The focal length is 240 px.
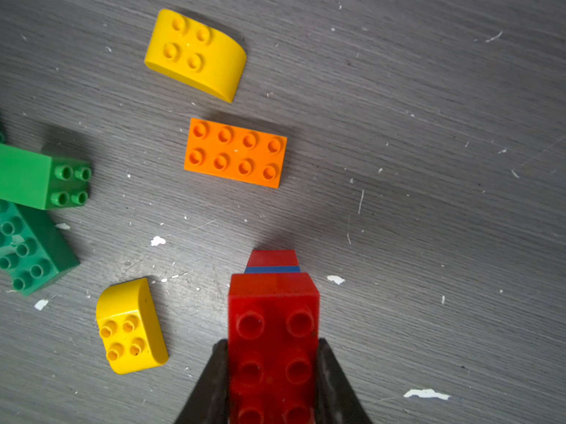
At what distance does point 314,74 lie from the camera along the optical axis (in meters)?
0.166

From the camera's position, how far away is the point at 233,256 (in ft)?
0.582

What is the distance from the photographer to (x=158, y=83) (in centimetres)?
16.8

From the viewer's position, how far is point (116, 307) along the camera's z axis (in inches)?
6.45

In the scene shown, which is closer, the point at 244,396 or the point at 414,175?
the point at 244,396

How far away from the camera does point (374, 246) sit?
17.6cm

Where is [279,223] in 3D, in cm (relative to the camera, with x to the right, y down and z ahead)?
(-0.3, 0.8, 17.5)

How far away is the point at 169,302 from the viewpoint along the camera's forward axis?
18.1cm

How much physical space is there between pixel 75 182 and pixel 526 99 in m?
0.305

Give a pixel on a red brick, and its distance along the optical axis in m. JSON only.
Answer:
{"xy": [272, 350], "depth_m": 0.083}

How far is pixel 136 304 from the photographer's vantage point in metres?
0.164

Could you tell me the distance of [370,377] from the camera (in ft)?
0.603

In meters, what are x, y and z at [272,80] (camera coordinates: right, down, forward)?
(-0.007, -0.084, 0.167)

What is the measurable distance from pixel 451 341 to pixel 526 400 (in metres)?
0.069

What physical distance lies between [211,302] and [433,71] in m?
0.215

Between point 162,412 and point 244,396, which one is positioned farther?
point 162,412

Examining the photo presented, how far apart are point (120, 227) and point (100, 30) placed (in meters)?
0.129
